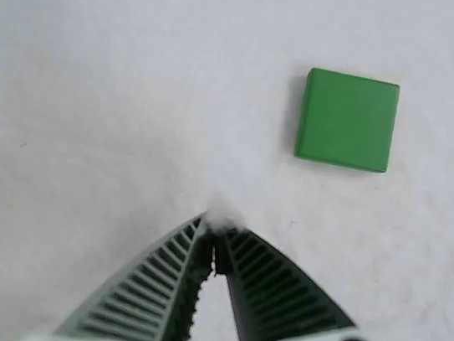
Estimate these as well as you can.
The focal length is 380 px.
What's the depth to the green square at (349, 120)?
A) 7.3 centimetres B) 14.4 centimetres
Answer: B)
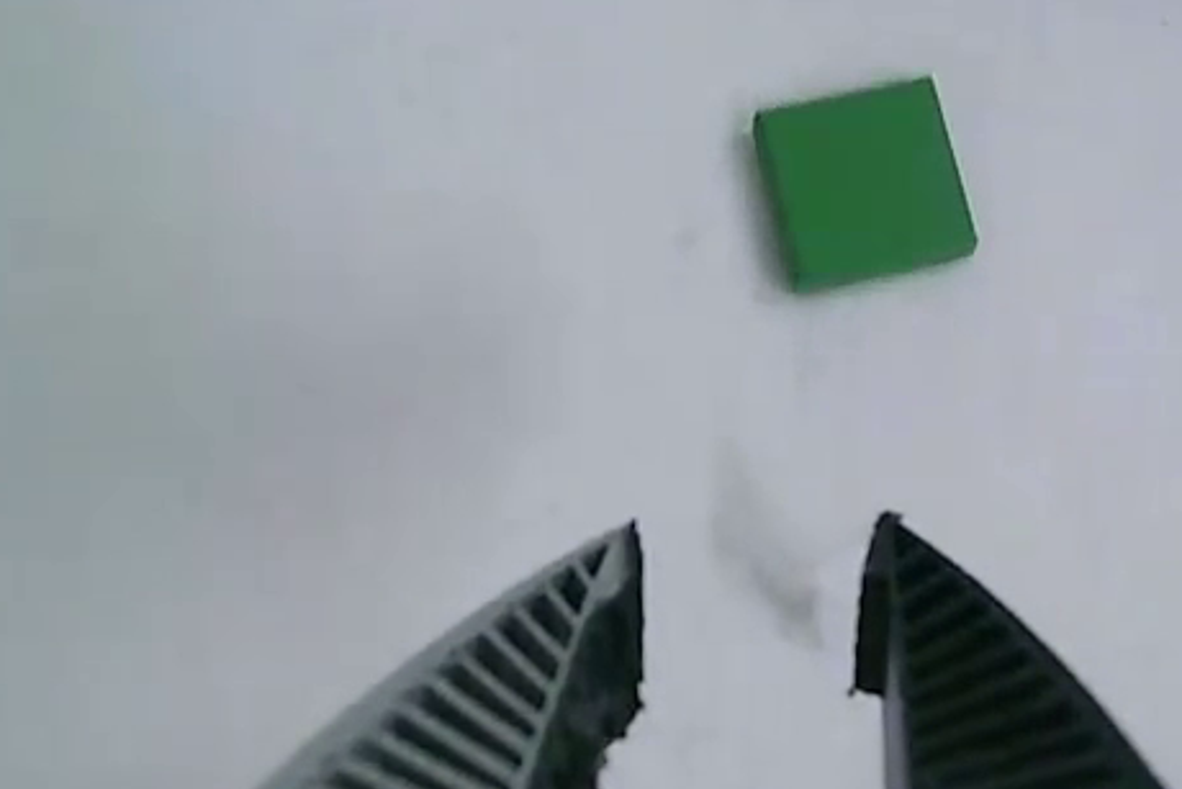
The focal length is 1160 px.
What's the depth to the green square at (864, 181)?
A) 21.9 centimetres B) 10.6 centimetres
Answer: A)
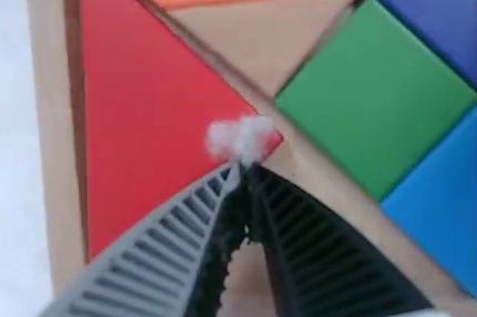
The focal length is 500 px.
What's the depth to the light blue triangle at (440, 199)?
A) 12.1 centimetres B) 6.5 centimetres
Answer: A)
